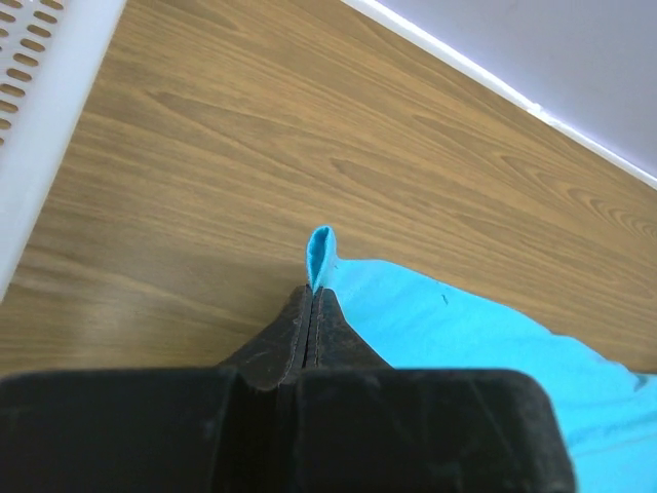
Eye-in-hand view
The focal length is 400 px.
Of pixel (x=38, y=173) and pixel (x=299, y=28), which has the smaller depth? Reply in plain English. Weighing pixel (x=38, y=173) against pixel (x=299, y=28) for camera distance, the nearer is pixel (x=38, y=173).
is pixel (x=625, y=35) further away than 200 mm from cam
Write 1 for yes and 0 for no. 1
For this image, determine the depth of pixel (x=533, y=326). Reply in plain English. The z-distance from the camera to pixel (x=533, y=326) is 304 mm.
How far is pixel (x=448, y=213) from me, looking through this camera? Reply in plain English. The camera sees pixel (x=448, y=213) at a depth of 321 mm.
What's the depth to pixel (x=43, y=22)? Reply in plain English. The range from the camera to pixel (x=43, y=22) is 215 mm.
From the viewpoint of this shot, is pixel (x=22, y=291) under 93 mm away? Write 1 for yes and 0 for no. 0
